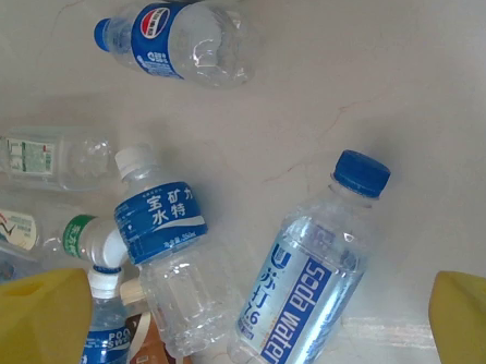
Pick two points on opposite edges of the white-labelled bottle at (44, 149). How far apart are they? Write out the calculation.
Real size ≈ 5.3 cm
Endpoints: (44, 126), (44, 187)
Size in pixels = 187 − 126 = 61 px
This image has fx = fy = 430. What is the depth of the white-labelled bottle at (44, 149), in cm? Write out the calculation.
Depth = focal length × real size ÷ size in pixels = 430 × 5.3 ÷ 61 = 37.4 cm
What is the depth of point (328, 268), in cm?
24.9
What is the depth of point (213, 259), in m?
0.328
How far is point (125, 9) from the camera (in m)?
0.338
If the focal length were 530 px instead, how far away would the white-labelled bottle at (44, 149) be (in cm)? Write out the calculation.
Depth = focal length × real size ÷ size in pixels = 530 × 5.3 ÷ 61 = 46.0 cm
